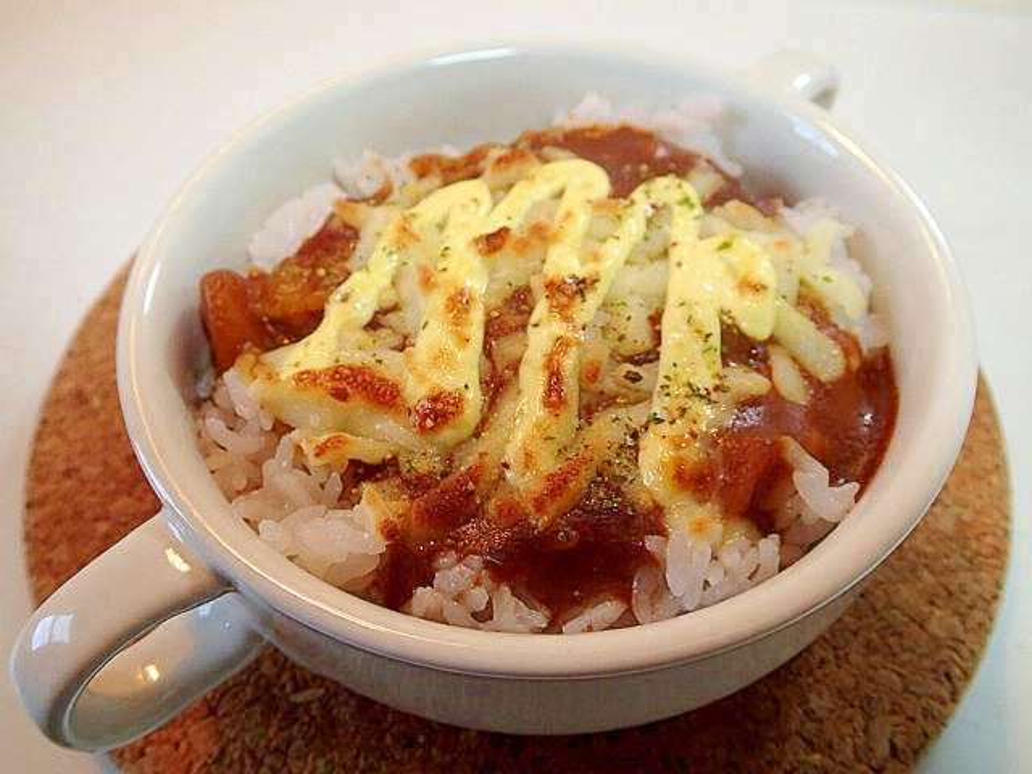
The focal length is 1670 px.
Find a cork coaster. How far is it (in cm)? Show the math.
Location: (750, 726)
Endpoints: (33, 581), (968, 678)
Apparent span = √((968 - 33)² + (678 - 581)²) = 940 px
Actual span ≈ 16.1 cm
Depth = focal length · actual span / apparent span = 1670 · 16.1 / 940 = 28.6 cm
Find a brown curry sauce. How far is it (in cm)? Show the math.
Location: (602, 510)
Endpoints: (210, 336), (878, 461)
Apparent span = √((878 - 210)² + (461 - 336)²) = 680 px
Actual span ≈ 11.1 cm
Depth = focal length · actual span / apparent span = 1670 · 11.1 / 680 = 27.3 cm
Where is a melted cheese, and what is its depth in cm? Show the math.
Location: (552, 362)
Endpoints: (237, 366), (861, 294)
Apparent span = √((861 - 237)² + (366 - 294)²) = 628 px
Actual span ≈ 10.7 cm
Depth = focal length · actual span / apparent span = 1670 · 10.7 / 628 = 28.5 cm
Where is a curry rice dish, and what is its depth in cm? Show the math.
Location: (545, 379)
Endpoints: (202, 389), (889, 374)
Apparent span = √((889 - 202)² + (389 - 374)²) = 687 px
Actual span ≈ 11.5 cm
Depth = focal length · actual span / apparent span = 1670 · 11.5 / 687 = 28.0 cm
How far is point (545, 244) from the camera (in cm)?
30.0
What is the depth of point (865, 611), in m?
0.29
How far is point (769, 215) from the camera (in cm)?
31.6
